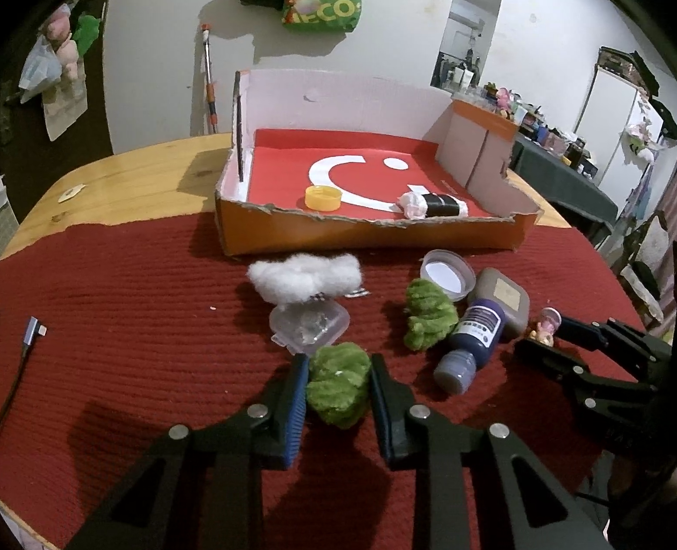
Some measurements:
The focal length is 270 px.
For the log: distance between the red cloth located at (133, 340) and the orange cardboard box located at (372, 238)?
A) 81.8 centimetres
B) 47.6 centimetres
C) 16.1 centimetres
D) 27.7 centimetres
C
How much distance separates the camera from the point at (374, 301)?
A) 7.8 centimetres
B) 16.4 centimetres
B
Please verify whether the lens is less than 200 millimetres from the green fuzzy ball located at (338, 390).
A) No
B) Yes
B
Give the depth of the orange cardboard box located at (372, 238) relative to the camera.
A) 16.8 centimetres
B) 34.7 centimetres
A
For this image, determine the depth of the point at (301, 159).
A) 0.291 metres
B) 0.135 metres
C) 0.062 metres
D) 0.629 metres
A
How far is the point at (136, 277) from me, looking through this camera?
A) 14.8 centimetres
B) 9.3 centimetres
A
